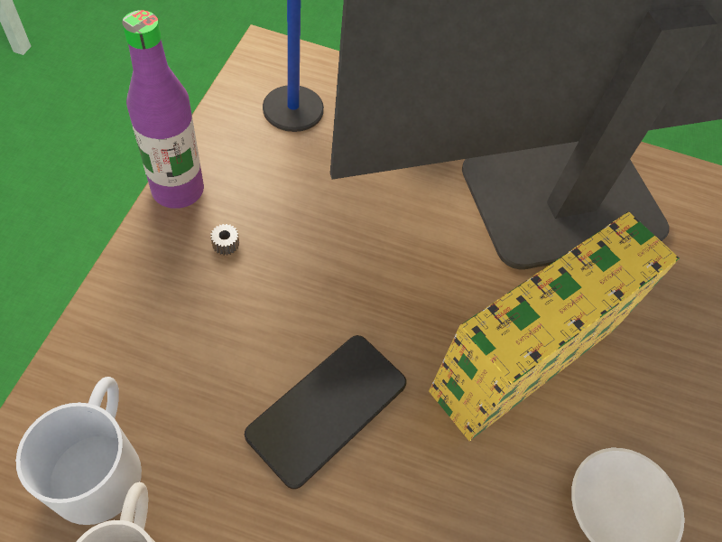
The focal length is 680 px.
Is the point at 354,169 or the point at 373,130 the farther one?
the point at 354,169

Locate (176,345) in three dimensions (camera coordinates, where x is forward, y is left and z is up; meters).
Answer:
(0.683, 0.186, -0.075)

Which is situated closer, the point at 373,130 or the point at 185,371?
the point at 373,130

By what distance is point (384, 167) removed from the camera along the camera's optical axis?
672 mm

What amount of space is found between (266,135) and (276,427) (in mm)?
374

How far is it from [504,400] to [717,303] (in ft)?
1.131

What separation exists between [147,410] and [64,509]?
0.125 metres

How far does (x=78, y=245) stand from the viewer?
5.670 ft

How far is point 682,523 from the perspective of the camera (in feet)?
2.015

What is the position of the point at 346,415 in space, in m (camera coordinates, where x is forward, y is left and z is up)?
(0.653, 0.014, -0.139)

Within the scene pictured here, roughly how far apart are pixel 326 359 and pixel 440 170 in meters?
0.294

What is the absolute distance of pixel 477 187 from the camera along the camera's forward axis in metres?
0.813

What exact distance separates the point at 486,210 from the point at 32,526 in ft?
1.841

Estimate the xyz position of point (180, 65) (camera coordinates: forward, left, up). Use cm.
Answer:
(209.3, 55.9, 63.5)

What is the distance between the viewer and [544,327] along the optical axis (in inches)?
22.09

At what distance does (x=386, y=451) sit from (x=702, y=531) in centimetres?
30.4

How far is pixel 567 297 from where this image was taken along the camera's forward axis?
57.8 cm

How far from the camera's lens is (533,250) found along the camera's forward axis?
30.39 inches

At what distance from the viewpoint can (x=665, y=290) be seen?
77.2 centimetres

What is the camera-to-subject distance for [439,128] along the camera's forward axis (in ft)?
2.110
